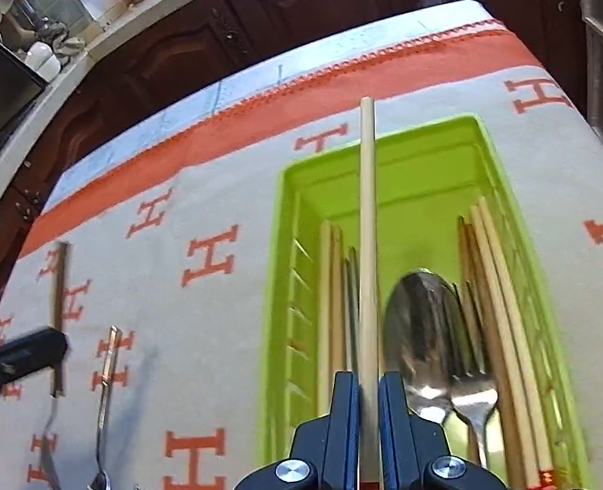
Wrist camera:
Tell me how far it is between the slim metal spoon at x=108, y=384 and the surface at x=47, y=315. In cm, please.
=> 16.5
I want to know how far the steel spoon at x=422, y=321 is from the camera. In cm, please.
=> 17.3
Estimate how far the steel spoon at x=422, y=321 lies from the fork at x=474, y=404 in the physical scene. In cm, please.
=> 4.2
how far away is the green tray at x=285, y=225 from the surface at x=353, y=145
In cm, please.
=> 5.9
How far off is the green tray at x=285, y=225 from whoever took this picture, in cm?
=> 22.7
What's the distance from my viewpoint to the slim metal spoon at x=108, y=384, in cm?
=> 27.6
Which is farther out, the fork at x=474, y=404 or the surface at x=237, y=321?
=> surface at x=237, y=321
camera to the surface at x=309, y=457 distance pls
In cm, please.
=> 8.4
